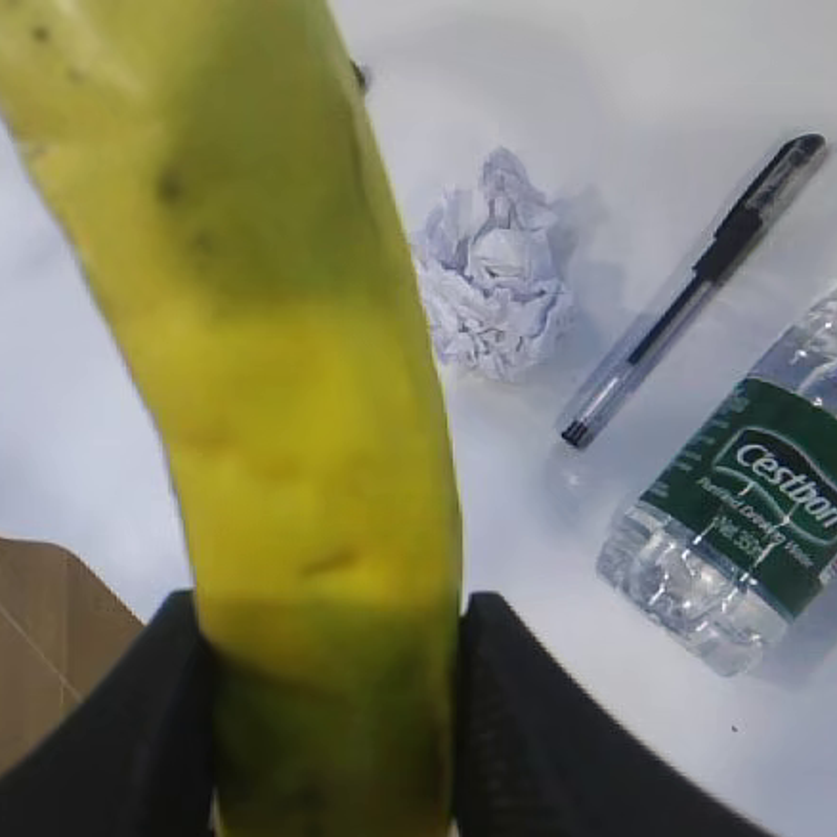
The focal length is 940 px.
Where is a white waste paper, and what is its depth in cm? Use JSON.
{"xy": [497, 300], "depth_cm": 37.8}
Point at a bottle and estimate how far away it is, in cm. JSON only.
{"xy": [757, 515], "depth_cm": 28.8}
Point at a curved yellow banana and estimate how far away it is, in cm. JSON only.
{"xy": [192, 132], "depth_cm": 7.5}
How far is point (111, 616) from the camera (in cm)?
127.8
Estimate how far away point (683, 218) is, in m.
0.384
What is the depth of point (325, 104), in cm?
8.1
